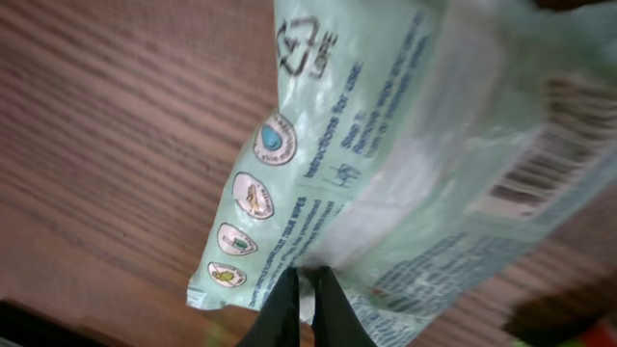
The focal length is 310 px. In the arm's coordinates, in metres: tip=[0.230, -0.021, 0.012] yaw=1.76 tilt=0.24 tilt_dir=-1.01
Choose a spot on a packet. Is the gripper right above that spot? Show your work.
Packet: pixel (429, 152)
Spot straight below the gripper: (311, 265)
Error right in the image ≈ 0.029 m
Error up in the image ≈ 0.041 m
Image right, in the arm's axes = (cos(yaw), sin(yaw)) = (cos(1.76), sin(1.76)) = (-0.188, 0.982)
Image up, in the arm's axes = (-sin(yaw), cos(yaw)) = (-0.982, -0.188)
Move = error right × image right + error up × image up = 0.029 × (-0.188, 0.982) + 0.041 × (-0.982, -0.188) = (-0.046, 0.021) m
New position = tip + move = (0.230, -0.021) + (-0.046, 0.021) = (0.184, 0.000) m
Length of the move = √((-0.046)² + 0.021²) = 0.051 m
Lined up (within 0.02 m)? 0.051 ≥ 0.02, so no
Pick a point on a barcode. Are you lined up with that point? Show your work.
Barcode: pixel (569, 147)
Spot straight below the gripper: (311, 265)
Error right in the image ≈ 0.059 m
Error up in the image ≈ 0.047 m
Image right, in the arm's axes = (cos(yaw), sin(yaw)) = (cos(1.76), sin(1.76)) = (-0.188, 0.982)
Image up, in the arm's axes = (-sin(yaw), cos(yaw)) = (-0.982, -0.188)
Move = error right × image right + error up × image up = 0.059 × (-0.188, 0.982) + 0.047 × (-0.982, -0.188) = (-0.057, 0.049) m
New position = tip + move = (0.230, -0.021) + (-0.057, 0.049) = (0.173, 0.028) m
Length of the move = √((-0.057)² + 0.049²) = 0.075 m
Lined up (within 0.02 m)? 0.075 ≥ 0.02, so no
